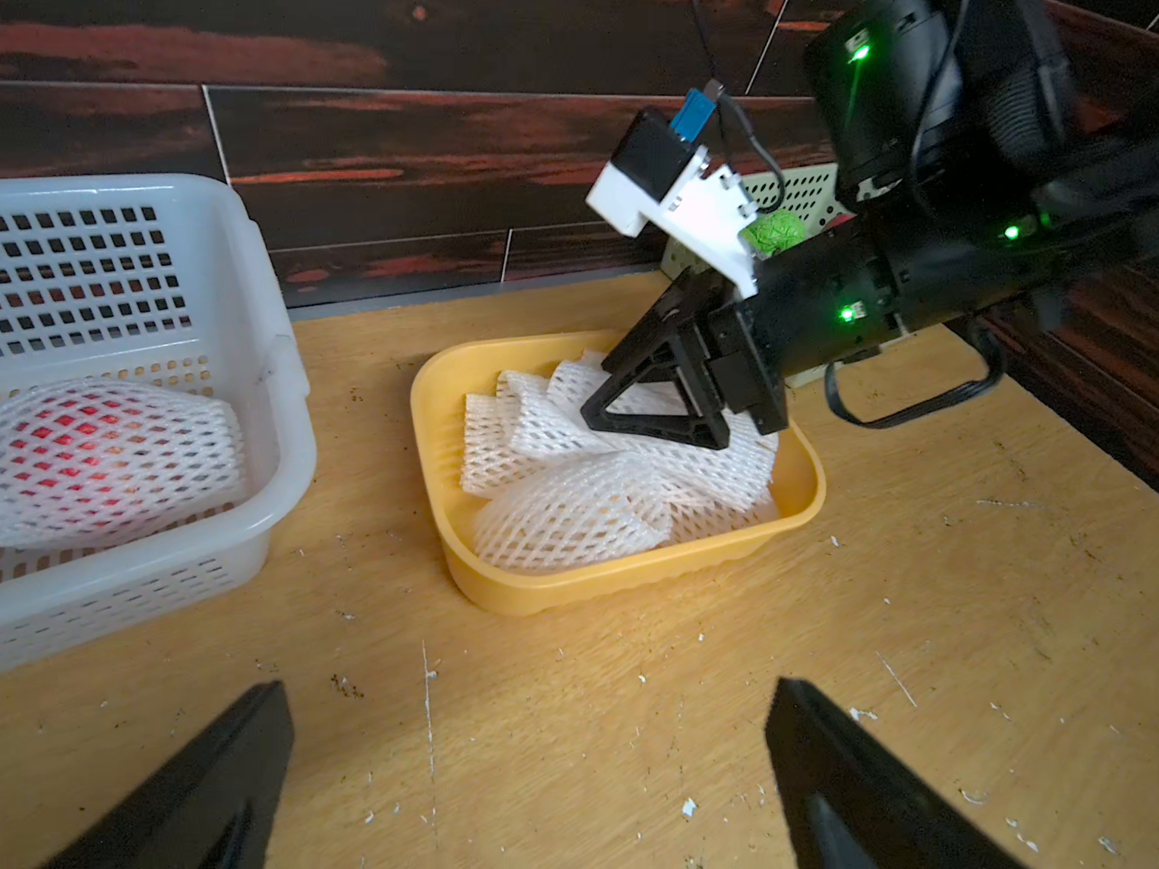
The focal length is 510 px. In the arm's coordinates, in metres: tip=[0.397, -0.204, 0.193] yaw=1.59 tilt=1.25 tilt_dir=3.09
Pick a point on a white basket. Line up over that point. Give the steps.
White basket: pixel (262, 273)
Where the gripper would land: (446, 848)
Offset right in the picture: about -0.129 m
Offset up in the picture: about 0.218 m
Picture right, in the arm's axes = (cos(yaw), sin(yaw)) = (cos(1.59), sin(1.59)) = (-0.019, 1.000)
Picture up, in the arm's axes = (-sin(yaw), cos(yaw)) = (-1.000, -0.019)
Move = offset right * picture right + offset up * picture up = -0.129 * (-0.019, 1.000) + 0.218 * (-1.000, -0.019) = (-0.216, -0.133) m
Goal = tip + move = (0.397, -0.204) + (-0.216, -0.133) = (0.181, -0.337) m
Length of the move = sqrt((-0.216)^2 + (-0.133)^2) = 0.254 m
Lined up before the move (within 0.02 m)? 0.254 >= 0.02, so no
